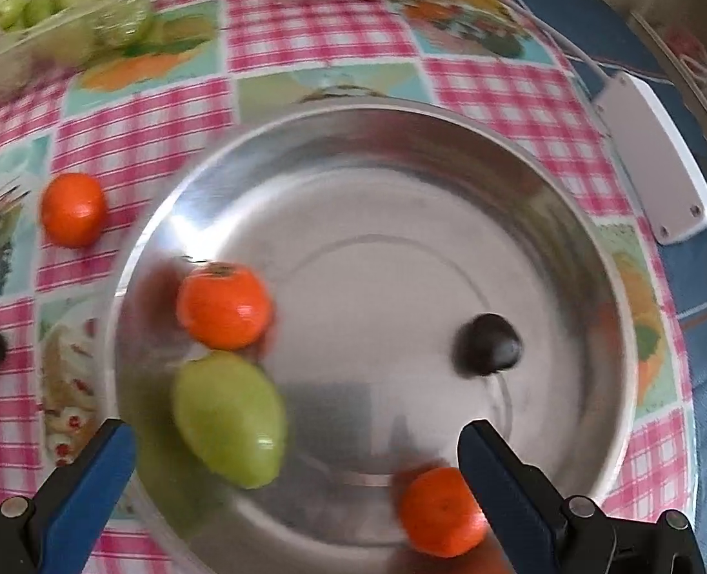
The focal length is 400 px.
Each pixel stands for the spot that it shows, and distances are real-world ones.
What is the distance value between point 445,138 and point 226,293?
0.416ft

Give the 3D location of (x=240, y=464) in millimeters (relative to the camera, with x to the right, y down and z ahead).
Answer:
(-39, 63, 125)

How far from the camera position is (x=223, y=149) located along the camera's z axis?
16.0 centimetres

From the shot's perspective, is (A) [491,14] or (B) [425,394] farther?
(A) [491,14]

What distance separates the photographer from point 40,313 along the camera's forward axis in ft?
0.528

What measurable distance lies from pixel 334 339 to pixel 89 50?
27.0 centimetres

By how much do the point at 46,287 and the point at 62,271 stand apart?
13 millimetres

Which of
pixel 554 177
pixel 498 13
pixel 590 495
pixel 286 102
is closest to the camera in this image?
pixel 590 495

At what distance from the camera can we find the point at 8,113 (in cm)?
19.9

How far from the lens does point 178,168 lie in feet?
0.629

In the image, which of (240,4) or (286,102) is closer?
(286,102)

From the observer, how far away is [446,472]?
14.0 cm

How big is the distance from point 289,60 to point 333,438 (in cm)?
21.8

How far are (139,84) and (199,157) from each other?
0.114 metres

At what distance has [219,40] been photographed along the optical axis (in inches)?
8.75

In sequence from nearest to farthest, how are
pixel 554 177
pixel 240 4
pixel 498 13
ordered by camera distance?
pixel 554 177, pixel 240 4, pixel 498 13

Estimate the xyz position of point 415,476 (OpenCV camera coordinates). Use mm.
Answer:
(29, 82, 157)

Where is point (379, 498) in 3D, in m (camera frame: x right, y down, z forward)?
(0.014, 0.090, 0.153)

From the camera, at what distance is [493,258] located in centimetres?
18.9

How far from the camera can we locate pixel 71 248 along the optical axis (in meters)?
0.161

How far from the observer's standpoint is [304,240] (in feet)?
0.604

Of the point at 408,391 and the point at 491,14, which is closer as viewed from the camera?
the point at 408,391

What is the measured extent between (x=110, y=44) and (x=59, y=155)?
0.314 feet
